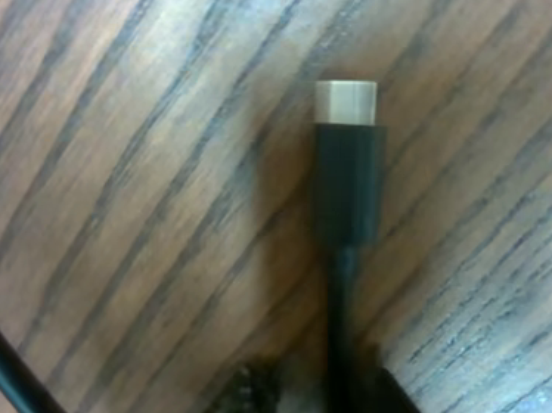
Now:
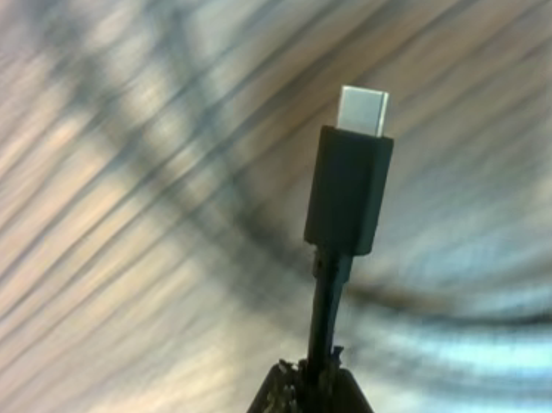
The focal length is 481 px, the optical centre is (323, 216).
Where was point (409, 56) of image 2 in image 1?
[253, 269]
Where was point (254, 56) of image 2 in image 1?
[72, 319]
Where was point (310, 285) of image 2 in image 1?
out of view
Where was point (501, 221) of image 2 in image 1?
out of view
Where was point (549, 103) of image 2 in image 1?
[443, 273]
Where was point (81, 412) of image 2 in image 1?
out of view
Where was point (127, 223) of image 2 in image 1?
out of view
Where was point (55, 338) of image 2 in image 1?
out of view
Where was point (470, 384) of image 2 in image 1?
out of view
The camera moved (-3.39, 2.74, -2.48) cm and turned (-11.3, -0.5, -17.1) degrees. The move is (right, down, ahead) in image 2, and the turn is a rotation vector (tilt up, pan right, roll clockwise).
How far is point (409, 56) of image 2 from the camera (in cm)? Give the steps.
Same point in image 1: (253, 269)
Lens distortion: small
Corrected for the turn = (253, 269) rotated by (11.3, 0.5, 17.1) degrees = (259, 153)
Parallax in x = 259 - 409 = -150 px
Pixels from centre = 259 - 323 = -64 px
Depth = (focal length × move right - pixels from centre × move ahead) / parallax = (481 × (-3.39) - (-64) × (-2.48)) / (-150) = (-1630.59 - 158.72) / (-150) = -1789.31 / (-150) = 11.9 cm
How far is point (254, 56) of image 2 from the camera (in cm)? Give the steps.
Same point in image 1: (72, 319)
Lens distortion: small
Corrected for the turn = (72, 319) rotated by (11.3, 0.5, 17.1) degrees = (74, 148)
Parallax in x = 74 - 254 = -180 px
Pixels from centre = 74 - 323 = -249 px
Depth = (focal length × move right - pixels from centre × move ahead) / parallax = (481 × (-3.39) - (-249) × (-2.48)) / (-180) = (-1630.59 - 617.52) / (-180) = -2248.11 / (-180) = 12.5 cm
